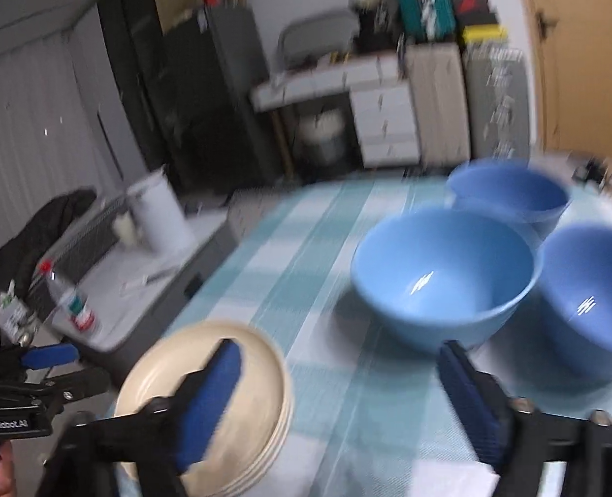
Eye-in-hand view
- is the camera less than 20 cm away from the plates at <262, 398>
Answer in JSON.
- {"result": false}
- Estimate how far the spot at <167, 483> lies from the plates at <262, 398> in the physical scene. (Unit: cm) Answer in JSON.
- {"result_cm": 21.6}
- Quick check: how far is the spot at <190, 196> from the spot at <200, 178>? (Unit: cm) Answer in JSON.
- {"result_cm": 26.3}
